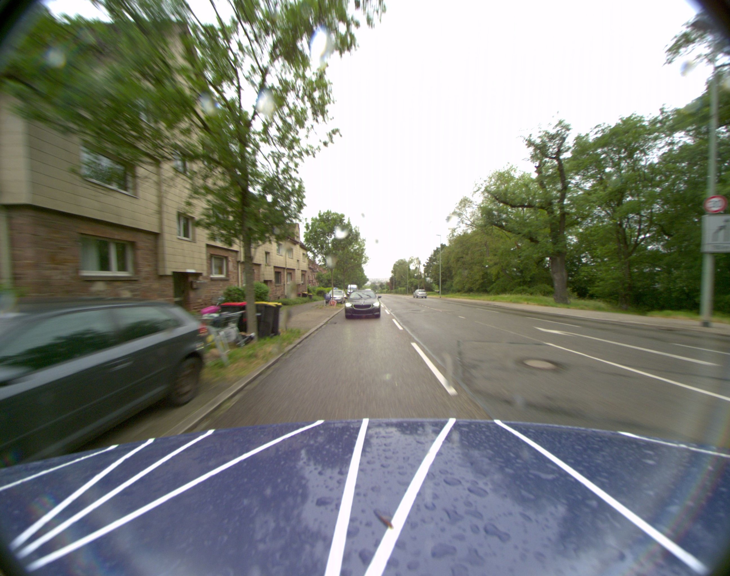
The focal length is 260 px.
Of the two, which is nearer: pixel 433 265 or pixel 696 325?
pixel 696 325

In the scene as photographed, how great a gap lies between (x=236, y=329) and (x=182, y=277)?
679 centimetres

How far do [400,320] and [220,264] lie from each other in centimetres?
1053

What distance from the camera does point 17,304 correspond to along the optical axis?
5.35m

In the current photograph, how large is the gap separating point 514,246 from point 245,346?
40.3m

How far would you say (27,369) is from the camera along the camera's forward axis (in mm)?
2196

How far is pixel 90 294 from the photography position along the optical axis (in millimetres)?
7397

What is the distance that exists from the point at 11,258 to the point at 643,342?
16189 millimetres

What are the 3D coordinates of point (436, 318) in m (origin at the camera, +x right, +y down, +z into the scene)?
(3.34, 1.34, 12.29)

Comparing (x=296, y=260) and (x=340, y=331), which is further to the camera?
(x=296, y=260)

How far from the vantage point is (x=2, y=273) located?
19.6ft

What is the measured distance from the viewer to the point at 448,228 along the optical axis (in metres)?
39.9

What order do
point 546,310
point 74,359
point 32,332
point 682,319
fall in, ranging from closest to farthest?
point 32,332
point 74,359
point 682,319
point 546,310

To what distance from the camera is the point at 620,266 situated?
107 feet

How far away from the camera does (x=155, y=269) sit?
9.71m

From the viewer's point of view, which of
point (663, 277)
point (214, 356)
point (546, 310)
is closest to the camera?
point (214, 356)

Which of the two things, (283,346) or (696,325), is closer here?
(283,346)

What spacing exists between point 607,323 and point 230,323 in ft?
47.5

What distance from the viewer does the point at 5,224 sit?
19.6 ft

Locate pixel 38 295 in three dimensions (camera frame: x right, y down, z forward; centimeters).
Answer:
(-797, 12, 622)

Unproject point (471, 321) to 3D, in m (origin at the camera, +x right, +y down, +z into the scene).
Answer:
(4.48, 1.30, 10.95)

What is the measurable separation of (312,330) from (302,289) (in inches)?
889

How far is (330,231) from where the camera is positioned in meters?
20.6
